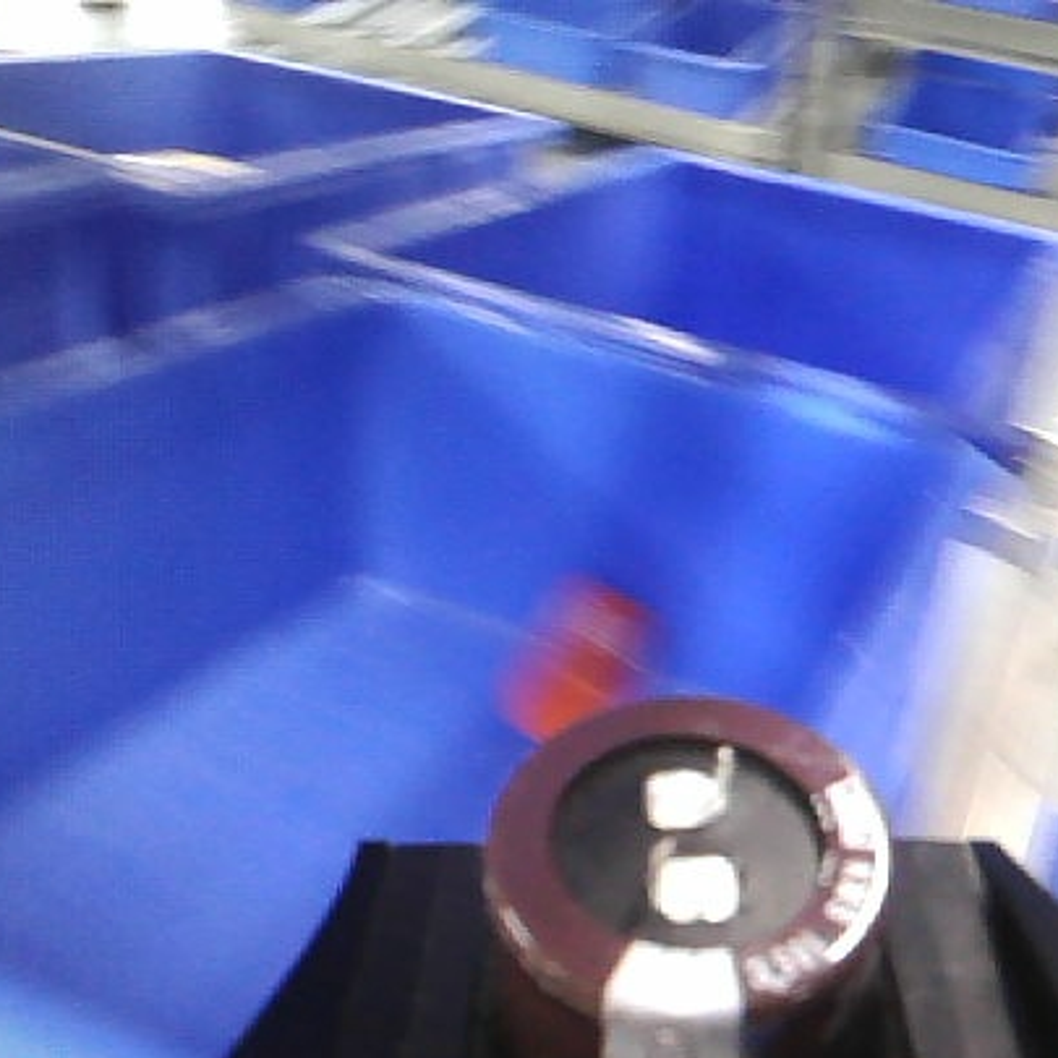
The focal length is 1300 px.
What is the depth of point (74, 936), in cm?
44.0
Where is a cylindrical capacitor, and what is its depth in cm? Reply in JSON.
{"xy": [690, 850], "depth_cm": 9.1}
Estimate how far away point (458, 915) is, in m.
0.096
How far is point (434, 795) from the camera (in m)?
0.527
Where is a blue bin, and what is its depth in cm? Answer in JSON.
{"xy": [714, 262], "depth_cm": 97.2}
